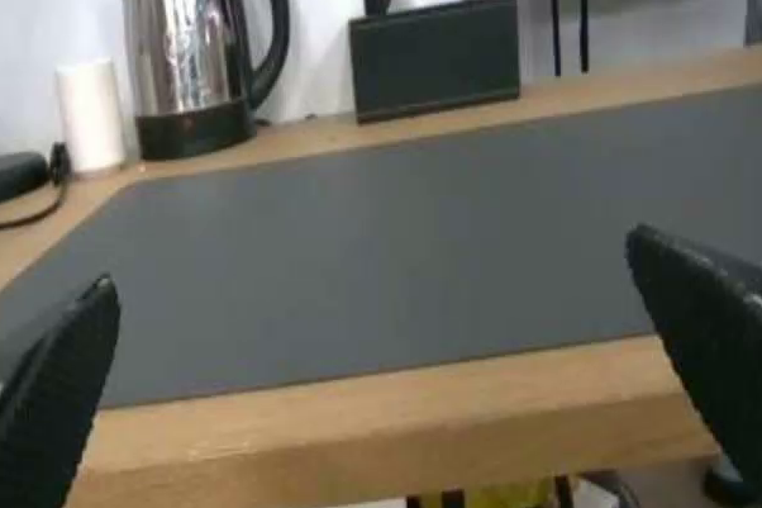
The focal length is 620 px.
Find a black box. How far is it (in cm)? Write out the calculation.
Pixel: (446, 57)
Endpoints: (354, 72), (517, 44)
Apparent size = sqrt((517 - 354)^2 + (72 - 44)^2) = 165 px
True size: about 19.7 cm
Distance = focal length * true size / apparent size = 620 * 19.7 / 165 = 74.0 cm
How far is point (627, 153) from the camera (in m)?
0.445
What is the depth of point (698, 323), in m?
0.100
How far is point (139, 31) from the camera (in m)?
0.720
